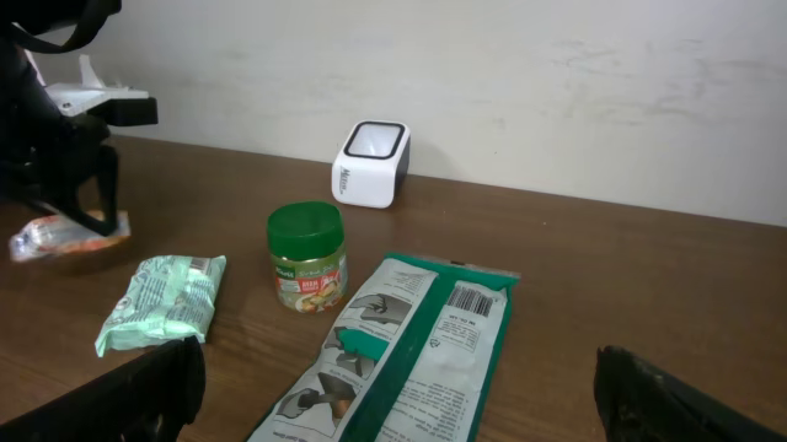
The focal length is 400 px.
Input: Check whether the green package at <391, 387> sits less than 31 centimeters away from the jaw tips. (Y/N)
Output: Y
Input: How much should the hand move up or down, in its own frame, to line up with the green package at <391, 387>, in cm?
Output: Move the gripper 14.9 centimeters down.
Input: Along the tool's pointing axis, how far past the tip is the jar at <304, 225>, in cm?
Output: It's 23.4 centimeters.
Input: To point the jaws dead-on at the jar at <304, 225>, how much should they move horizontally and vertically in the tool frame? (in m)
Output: Move the gripper 0.074 meters to the left and 0.074 meters down.
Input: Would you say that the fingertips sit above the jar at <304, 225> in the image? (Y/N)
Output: N.
